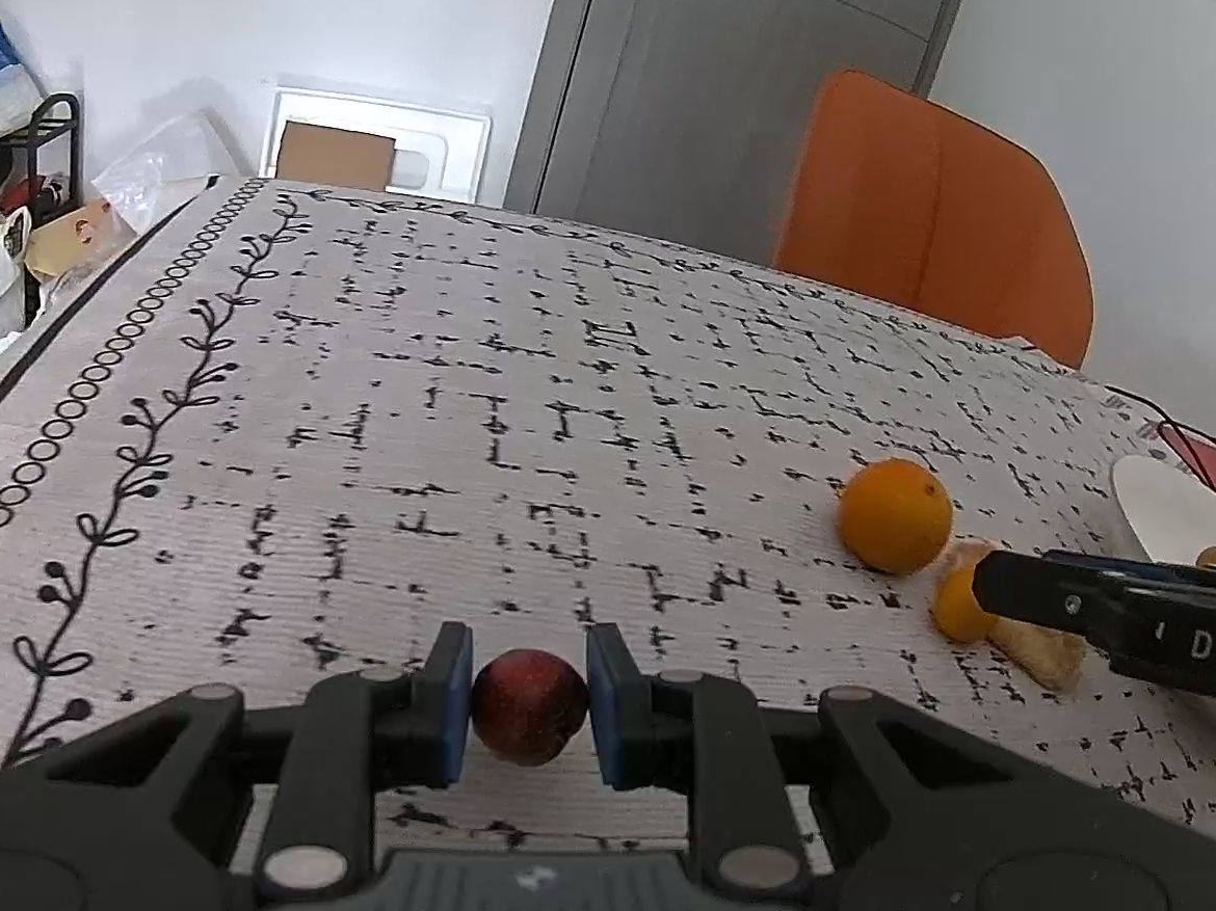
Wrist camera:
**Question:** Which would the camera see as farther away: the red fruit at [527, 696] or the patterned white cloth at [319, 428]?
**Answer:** My answer is the patterned white cloth.

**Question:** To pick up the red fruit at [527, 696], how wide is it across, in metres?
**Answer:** I'd say 0.019 m.

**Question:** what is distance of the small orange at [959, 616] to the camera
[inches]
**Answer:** The camera is 8.9 in from the small orange at [959, 616].

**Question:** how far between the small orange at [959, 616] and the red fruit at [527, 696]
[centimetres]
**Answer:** Around 17.4 cm, point to point.

